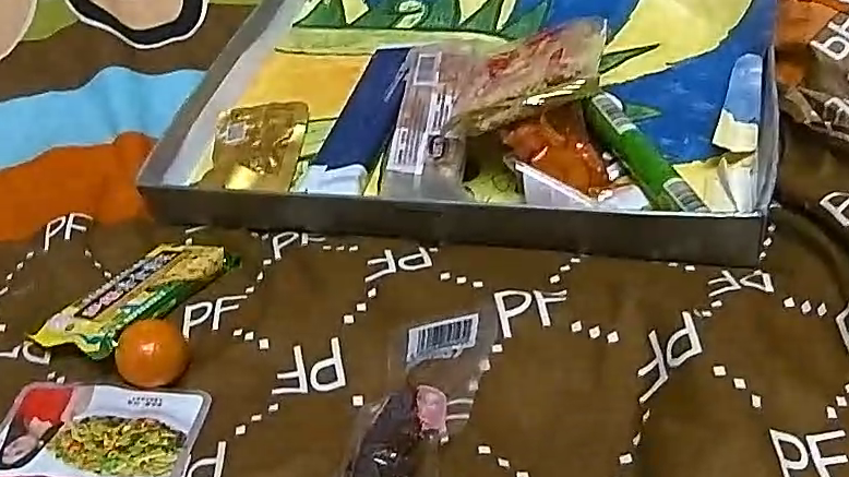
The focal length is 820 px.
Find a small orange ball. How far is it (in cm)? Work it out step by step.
Position in the image: (153, 352)
Opposite edges: (151, 319), (151, 389)
Apparent size = 389 - 319 = 70 px
Real size: about 3.2 cm
Distance from the camera = focal length * real size / apparent size = 820 * 3.2 / 70 = 37.5 cm
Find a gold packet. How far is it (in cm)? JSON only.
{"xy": [255, 150], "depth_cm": 49.7}
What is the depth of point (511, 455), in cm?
28.9
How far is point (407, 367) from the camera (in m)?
0.335
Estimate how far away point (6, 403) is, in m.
0.348
